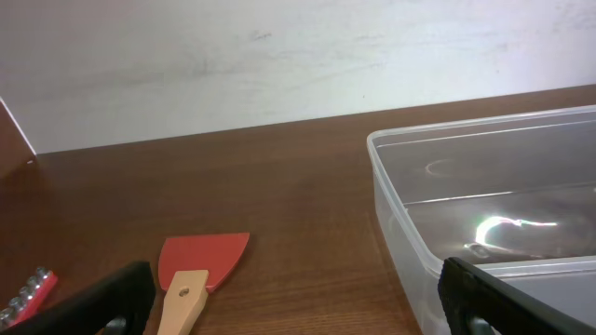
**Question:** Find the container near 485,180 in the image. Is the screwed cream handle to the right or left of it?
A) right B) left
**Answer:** B

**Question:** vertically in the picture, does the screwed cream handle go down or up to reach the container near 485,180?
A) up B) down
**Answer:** A

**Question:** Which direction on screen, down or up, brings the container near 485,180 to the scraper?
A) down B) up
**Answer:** A

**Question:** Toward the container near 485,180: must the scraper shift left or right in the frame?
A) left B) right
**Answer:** B

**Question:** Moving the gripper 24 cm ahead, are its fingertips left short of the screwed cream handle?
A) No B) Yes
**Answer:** A

